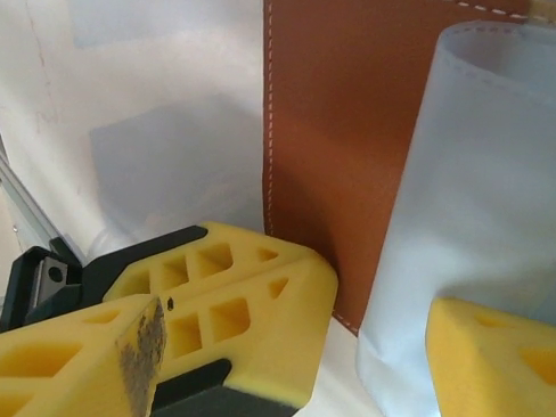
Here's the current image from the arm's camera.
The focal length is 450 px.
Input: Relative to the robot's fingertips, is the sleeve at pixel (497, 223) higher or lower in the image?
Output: Higher
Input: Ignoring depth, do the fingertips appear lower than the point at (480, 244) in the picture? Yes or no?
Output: Yes
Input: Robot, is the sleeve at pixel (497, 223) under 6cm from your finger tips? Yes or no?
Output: Yes
